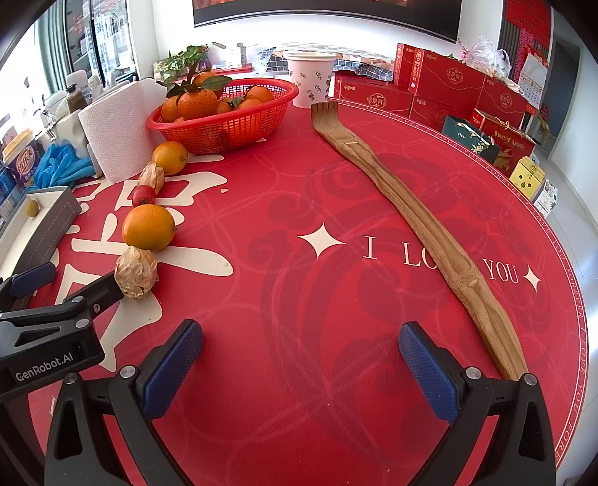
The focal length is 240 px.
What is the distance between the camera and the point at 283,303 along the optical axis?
122 mm

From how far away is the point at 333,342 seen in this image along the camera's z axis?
4.28 inches

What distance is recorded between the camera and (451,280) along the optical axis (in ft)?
0.402

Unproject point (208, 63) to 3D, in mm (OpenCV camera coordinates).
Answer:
(-695, -1398, 1336)

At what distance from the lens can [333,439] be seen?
7.8 cm

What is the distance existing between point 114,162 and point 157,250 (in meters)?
0.149

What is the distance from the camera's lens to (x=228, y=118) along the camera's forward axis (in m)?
0.169

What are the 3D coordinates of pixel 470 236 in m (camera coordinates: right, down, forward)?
(0.138, -0.007, 0.154)

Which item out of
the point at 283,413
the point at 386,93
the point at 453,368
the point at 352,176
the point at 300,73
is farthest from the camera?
the point at 386,93

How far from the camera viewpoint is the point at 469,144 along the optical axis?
816 millimetres

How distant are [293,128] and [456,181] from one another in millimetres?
194

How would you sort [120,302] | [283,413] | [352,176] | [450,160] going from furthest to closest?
[450,160]
[352,176]
[120,302]
[283,413]

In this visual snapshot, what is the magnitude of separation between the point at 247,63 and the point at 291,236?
1.781m

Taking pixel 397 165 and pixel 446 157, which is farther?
pixel 446 157

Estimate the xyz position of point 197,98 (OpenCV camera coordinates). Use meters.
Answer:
(-0.096, -0.139, 0.180)

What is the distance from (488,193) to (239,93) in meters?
0.339

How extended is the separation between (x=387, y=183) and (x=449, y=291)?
0.095m

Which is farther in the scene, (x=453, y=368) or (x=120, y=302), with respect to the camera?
(x=120, y=302)

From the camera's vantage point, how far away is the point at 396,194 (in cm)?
16.7

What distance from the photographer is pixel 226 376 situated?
9.7 centimetres

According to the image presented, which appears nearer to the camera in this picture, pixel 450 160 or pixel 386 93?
pixel 450 160

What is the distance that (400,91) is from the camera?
0.989 meters

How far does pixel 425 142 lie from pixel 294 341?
0.285 m
